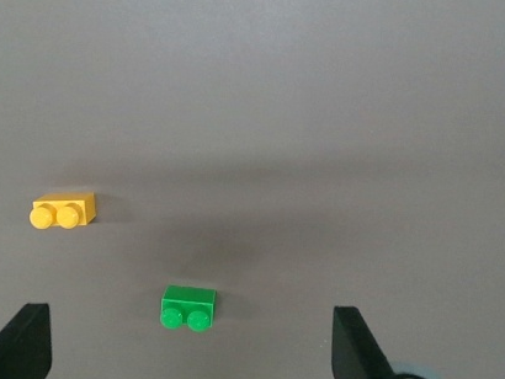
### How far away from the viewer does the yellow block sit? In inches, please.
21.6

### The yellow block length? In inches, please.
2.9

